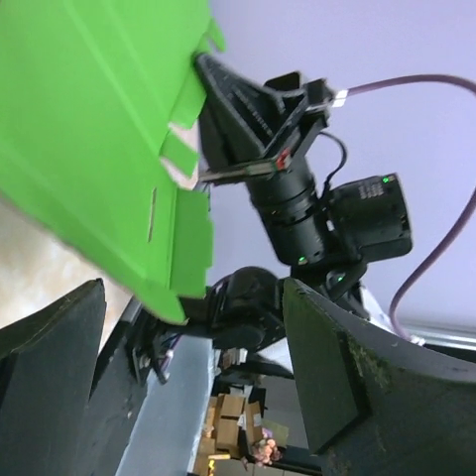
Question: How far ahead of the fingertips, along the approach axis, is the green sheet at <59, 94>, in cm? Reply in plain English.
Answer: About 6.0 centimeters.

Question: Estimate the left/right move needed to align the gripper with the green sheet at <59, 94>. Answer in cm. Reply in plain English.
Answer: 5.3 centimeters to the left, more or less.

